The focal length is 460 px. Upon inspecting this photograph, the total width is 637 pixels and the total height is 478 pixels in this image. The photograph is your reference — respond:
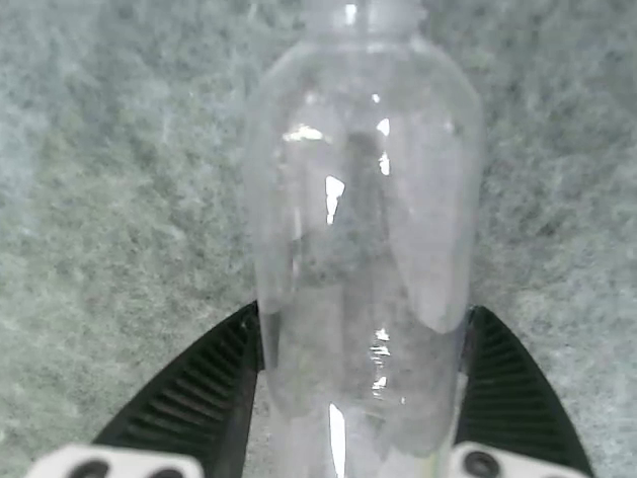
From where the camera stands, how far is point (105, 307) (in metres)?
0.124

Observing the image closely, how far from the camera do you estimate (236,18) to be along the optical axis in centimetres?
9.7

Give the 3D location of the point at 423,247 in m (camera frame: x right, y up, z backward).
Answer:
(0.025, -0.002, -0.109)

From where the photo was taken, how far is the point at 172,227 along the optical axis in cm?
11.5

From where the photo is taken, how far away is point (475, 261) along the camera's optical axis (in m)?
0.115

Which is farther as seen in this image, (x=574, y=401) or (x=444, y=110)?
(x=574, y=401)

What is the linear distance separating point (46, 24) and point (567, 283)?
0.455 ft

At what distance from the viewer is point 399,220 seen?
0.345 ft

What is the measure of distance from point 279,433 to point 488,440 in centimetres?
6.9

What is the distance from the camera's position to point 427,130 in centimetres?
9.8

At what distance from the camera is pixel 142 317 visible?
125mm

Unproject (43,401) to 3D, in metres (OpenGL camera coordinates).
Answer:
(-0.081, -0.048, -0.136)

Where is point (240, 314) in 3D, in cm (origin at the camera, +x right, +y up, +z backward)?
(-2.0, -2.0, -11.8)

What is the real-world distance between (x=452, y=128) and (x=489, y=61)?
17 millimetres

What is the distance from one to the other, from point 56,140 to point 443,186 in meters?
0.090

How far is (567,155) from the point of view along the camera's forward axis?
0.352ft

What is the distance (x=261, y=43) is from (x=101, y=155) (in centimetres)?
4.6

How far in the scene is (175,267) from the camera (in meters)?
0.119

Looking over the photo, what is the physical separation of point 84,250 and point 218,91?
0.054 metres
